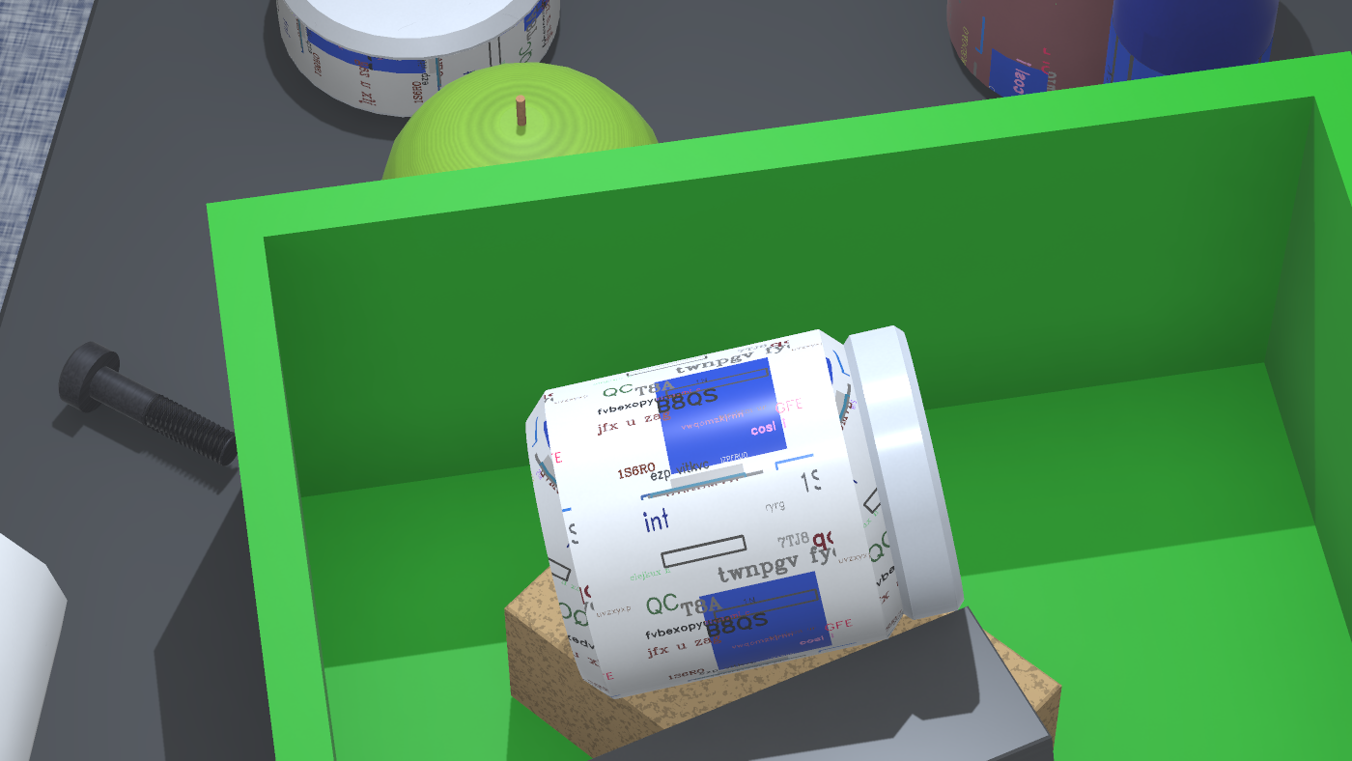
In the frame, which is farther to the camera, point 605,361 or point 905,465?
point 605,361

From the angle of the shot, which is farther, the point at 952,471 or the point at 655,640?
the point at 952,471

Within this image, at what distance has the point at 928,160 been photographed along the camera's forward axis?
1043 mm

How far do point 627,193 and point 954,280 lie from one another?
0.343 ft

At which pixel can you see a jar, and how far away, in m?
(741, 509), 0.947 m

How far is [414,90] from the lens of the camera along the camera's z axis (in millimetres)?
1186

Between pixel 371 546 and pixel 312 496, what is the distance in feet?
0.078

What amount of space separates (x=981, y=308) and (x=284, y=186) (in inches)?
8.64

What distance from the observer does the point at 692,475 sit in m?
0.950

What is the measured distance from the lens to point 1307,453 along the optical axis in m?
1.108

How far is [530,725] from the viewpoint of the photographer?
42.29 inches

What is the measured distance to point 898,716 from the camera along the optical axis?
0.967m

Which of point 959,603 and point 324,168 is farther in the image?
point 324,168

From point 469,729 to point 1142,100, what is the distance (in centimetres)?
24.3

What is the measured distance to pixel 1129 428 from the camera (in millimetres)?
1130

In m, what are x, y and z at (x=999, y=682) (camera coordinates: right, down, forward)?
(0.078, 0.072, 0.971)

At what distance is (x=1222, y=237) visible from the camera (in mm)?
1091

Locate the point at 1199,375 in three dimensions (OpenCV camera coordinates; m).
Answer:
(0.148, -0.002, 1.140)
